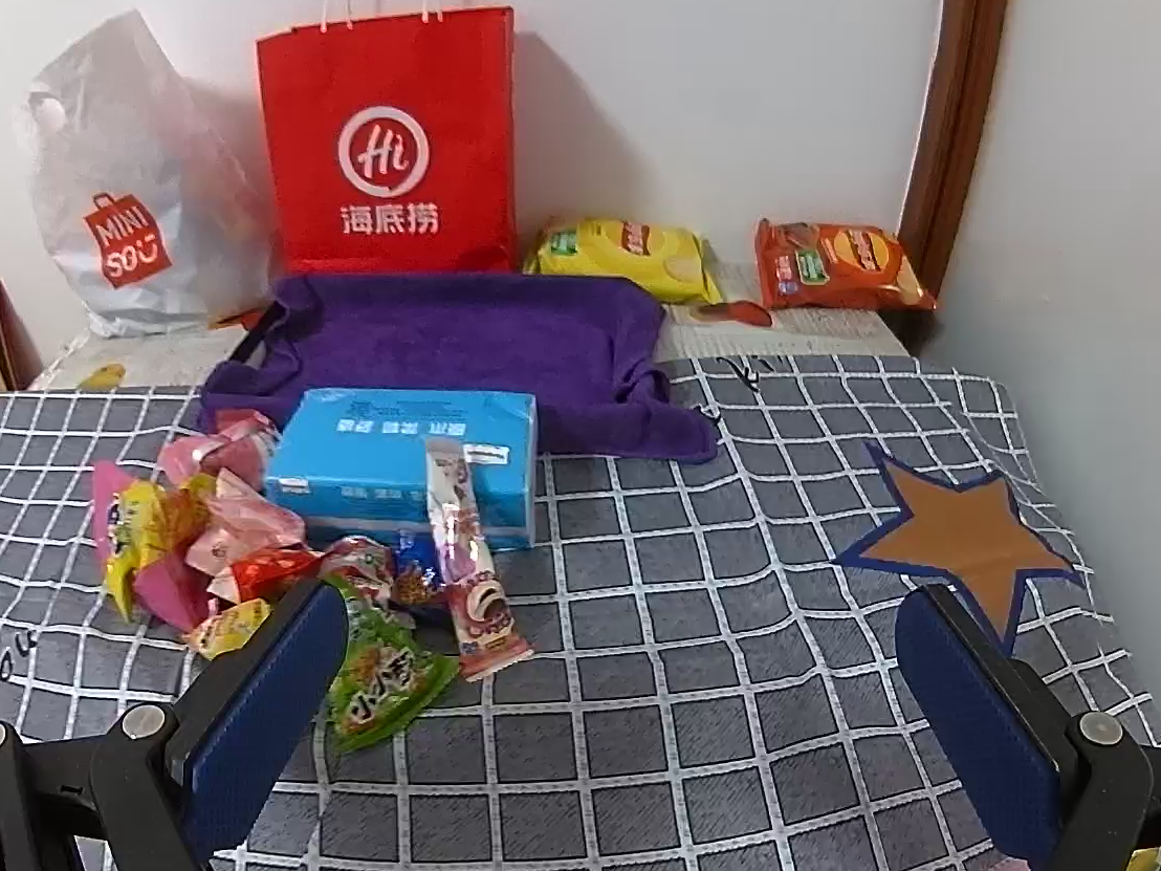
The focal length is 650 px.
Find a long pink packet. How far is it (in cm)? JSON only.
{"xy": [474, 575], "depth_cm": 30.7}
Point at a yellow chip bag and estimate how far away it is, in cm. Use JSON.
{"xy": [623, 254], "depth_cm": 62.0}
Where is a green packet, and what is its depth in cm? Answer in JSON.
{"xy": [379, 680], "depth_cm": 26.2}
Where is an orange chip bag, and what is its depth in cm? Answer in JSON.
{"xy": [839, 264], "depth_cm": 64.7}
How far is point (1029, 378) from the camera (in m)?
0.54
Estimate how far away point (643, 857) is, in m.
0.23
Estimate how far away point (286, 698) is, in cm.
8.1
